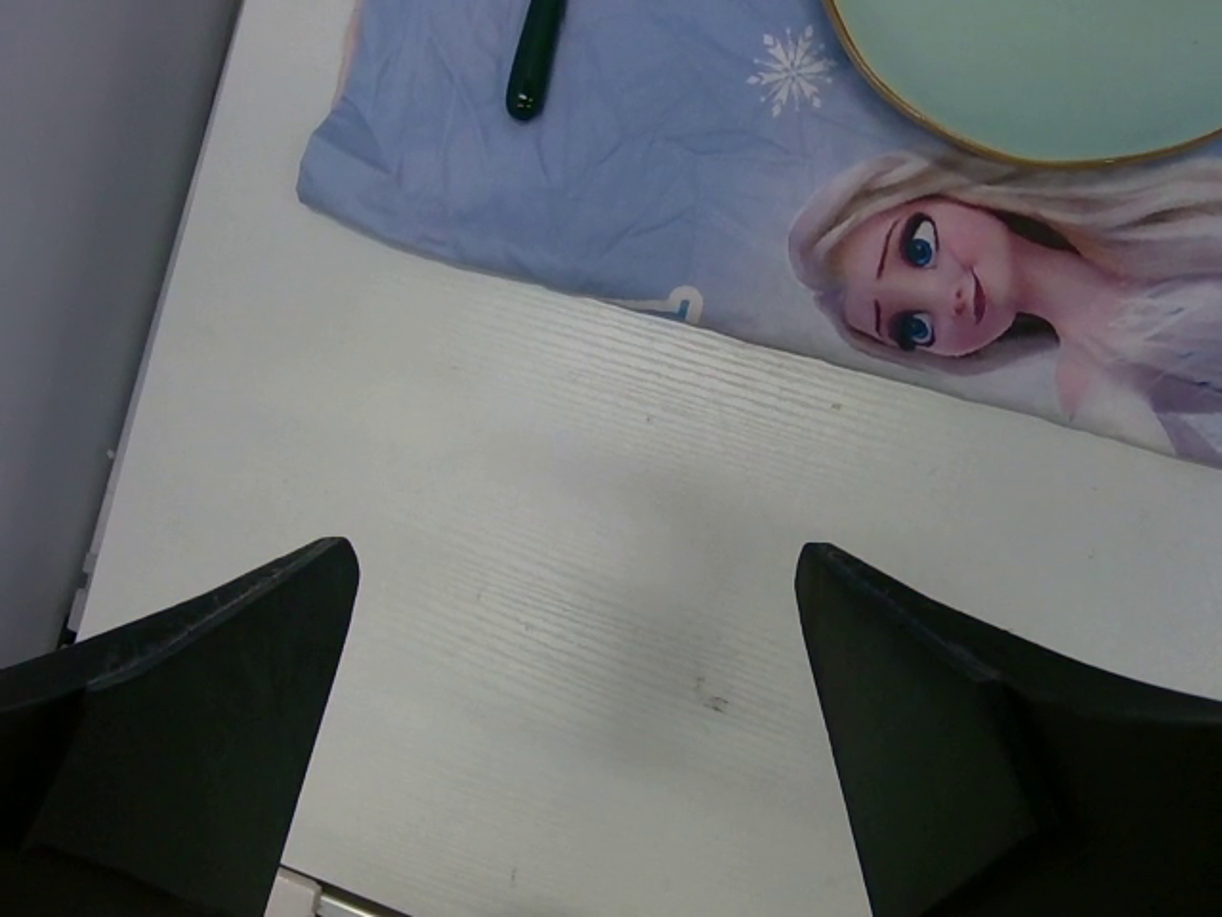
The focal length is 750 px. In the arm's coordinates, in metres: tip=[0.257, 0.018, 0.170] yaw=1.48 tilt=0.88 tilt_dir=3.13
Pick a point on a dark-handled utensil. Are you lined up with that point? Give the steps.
Dark-handled utensil: at (535, 58)
Going straight down, the gripper lands at: (627, 510)
Offset right in the image ~ -0.038 m
Offset up in the image ~ 0.181 m
Image right, in the arm's axes = (cos(yaw), sin(yaw)) = (cos(1.48), sin(1.48)) = (0.091, 0.996)
Image up, in the arm's axes = (-sin(yaw), cos(yaw)) = (-0.996, 0.091)
Move = offset right * image right + offset up * image up = -0.038 * (0.091, 0.996) + 0.181 * (-0.996, 0.091) = (-0.184, -0.021) m
Goal = tip + move = (0.257, 0.018) + (-0.184, -0.021) = (0.073, -0.003) m
Length of the move = sqrt((-0.184)**2 + (-0.021)**2) = 0.185 m
Lined up (within 0.02 m)? 0.185 >= 0.02, so no
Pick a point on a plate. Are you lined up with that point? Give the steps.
Plate: at (1032, 77)
Going straight down, the gripper lands at: (627, 510)
Offset right in the image ~ 0.152 m
Offset up in the image ~ 0.164 m
Image right, in the arm's axes = (cos(yaw), sin(yaw)) = (cos(1.48), sin(1.48)) = (0.091, 0.996)
Image up, in the arm's axes = (-sin(yaw), cos(yaw)) = (-0.996, 0.091)
Move = offset right * image right + offset up * image up = 0.152 * (0.091, 0.996) + 0.164 * (-0.996, 0.091) = (-0.150, 0.166) m
Goal = tip + move = (0.257, 0.018) + (-0.150, 0.166) = (0.107, 0.184) m
Length of the move = sqrt((-0.150)**2 + 0.166**2) = 0.224 m
Lined up (within 0.02 m)? 0.224 >= 0.02, so no
